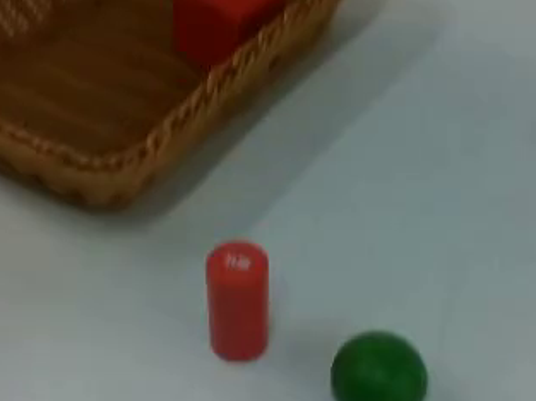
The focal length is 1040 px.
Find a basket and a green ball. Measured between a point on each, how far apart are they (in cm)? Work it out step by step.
Basket: at (38, 64), depth: about 64.6 cm
Green ball: at (377, 374), depth: about 45.1 cm
Offset in the image plane: about 25.9 cm
Depth offset = 64.6 - 45.1 = 19.5 cm
Distance = sqrt(offset in the image plane^2 + depth offset^2) = sqrt(25.9^2 + 19.5^2) = 32.4 cm
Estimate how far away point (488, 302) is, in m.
0.526
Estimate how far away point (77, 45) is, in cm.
66.0
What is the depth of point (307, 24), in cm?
61.3
